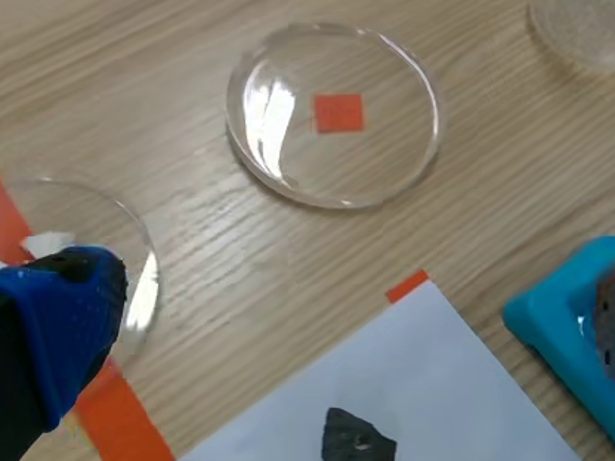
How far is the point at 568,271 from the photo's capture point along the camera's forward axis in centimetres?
21.9

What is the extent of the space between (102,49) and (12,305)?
20.0 cm

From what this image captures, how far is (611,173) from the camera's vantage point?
0.849 feet

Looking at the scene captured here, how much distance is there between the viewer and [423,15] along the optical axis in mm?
286

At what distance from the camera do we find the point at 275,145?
0.244m

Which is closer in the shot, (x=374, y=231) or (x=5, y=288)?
(x=5, y=288)

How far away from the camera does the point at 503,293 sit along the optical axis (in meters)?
0.228

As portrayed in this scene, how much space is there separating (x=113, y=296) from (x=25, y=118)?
16.5 centimetres

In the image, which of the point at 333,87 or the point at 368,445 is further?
the point at 333,87

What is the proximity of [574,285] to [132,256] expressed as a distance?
0.164m

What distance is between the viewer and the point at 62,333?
0.092m

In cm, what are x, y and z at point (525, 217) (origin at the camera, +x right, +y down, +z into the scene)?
(9.0, -0.5, 24.4)

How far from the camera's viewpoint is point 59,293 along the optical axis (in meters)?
0.090

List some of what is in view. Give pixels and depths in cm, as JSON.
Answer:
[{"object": "small black chunk", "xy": [357, 449], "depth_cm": 17.9}]

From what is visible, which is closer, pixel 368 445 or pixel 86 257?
pixel 86 257

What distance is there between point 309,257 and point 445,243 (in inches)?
2.19

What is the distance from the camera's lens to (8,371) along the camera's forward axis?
0.270ft

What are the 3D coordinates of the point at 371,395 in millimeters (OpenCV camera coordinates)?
(23, 59, 204)
